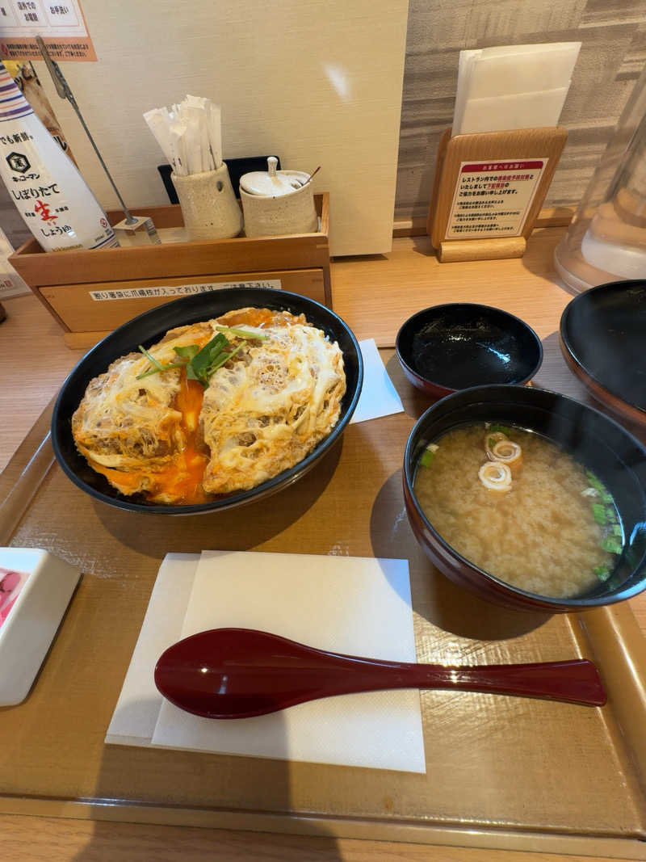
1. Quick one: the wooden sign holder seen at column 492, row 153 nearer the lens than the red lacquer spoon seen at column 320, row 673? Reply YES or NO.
NO.
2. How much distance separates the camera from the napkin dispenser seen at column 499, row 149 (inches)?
Around 13.0 inches.
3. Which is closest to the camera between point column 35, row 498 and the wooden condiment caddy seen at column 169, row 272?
Point column 35, row 498.
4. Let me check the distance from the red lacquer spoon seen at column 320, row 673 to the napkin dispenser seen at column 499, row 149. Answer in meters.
Around 0.348 meters.
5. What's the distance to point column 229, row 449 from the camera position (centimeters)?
Around 22.8 centimeters.
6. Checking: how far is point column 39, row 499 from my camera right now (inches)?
Around 10.8 inches.
